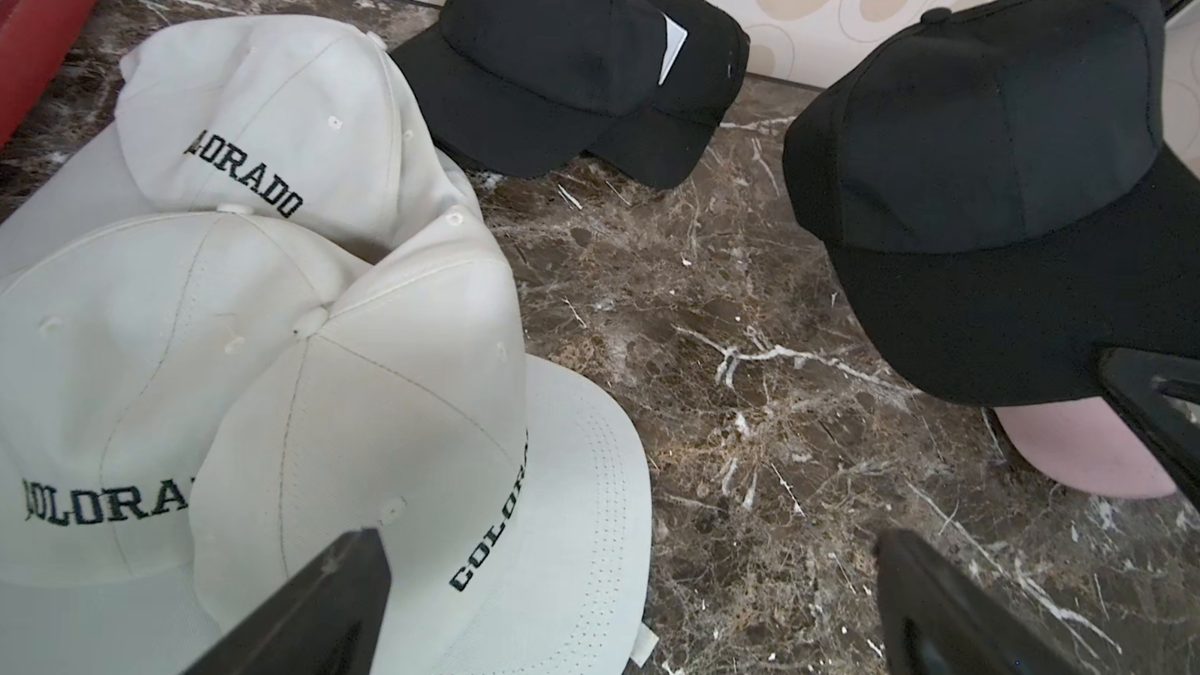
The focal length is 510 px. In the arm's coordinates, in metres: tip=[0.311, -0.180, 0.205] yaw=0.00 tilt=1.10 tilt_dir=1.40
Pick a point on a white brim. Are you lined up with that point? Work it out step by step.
White brim: pixel (58, 671)
Going straight down, the gripper lands at: (506, 608)
Error right in the image ≈ -0.161 m
Error up in the image ≈ -0.020 m
Image right, in the arm's axes = (cos(yaw), sin(yaw)) = (cos(0.00), sin(0.00)) = (1.000, 0.000)
Image up, in the arm's axes = (-sin(yaw), cos(yaw)) = (0.000, 1.000)
Move = error right · image right + error up · image up = -0.161 · (1.000, 0.000) + (-0.020) · (0.000, 1.000) = (-0.161, -0.020) m
Goal = tip + move = (0.311, -0.180) + (-0.161, -0.020) = (0.150, -0.200) m
Length of the move = √((-0.161)² + (-0.020)²) = 0.162 m
Lined up (within 0.02 m)? 0.162 ≥ 0.02, so no
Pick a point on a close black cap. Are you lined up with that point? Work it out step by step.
Close black cap: pixel (995, 195)
Going straight down, the gripper lands at: (506, 608)
Error right in the image ≈ 0.205 m
Error up in the image ≈ 0.161 m
Image right, in the arm's axes = (cos(yaw), sin(yaw)) = (cos(0.00), sin(0.00)) = (1.000, 0.000)
Image up, in the arm's axes = (-sin(yaw), cos(yaw)) = (0.000, 1.000)
Move = error right · image right + error up · image up = 0.205 · (1.000, 0.000) + 0.161 · (0.000, 1.000) = (0.205, 0.161) m
Goal = tip + move = (0.311, -0.180) + (0.205, 0.161) = (0.516, -0.019) m
Length of the move = √(0.205² + 0.161²) = 0.261 m
Lined up (within 0.02 m)? 0.261 ≥ 0.02, so no
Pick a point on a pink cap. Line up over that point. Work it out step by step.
Pink cap: pixel (1076, 440)
Going straight down, the gripper lands at: (506, 608)
Error right in the image ≈ 0.402 m
Error up in the image ≈ 0.102 m
Image right, in the arm's axes = (cos(yaw), sin(yaw)) = (cos(0.00), sin(0.00)) = (1.000, 0.000)
Image up, in the arm's axes = (-sin(yaw), cos(yaw)) = (0.000, 1.000)
Move = error right · image right + error up · image up = 0.402 · (1.000, 0.000) + 0.102 · (0.000, 1.000) = (0.402, 0.102) m
Goal = tip + move = (0.311, -0.180) + (0.402, 0.102) = (0.713, -0.078) m
Length of the move = √(0.402² + 0.102²) = 0.415 m
Lined up already (within 0.02 m)? 0.415 ≥ 0.02, so no
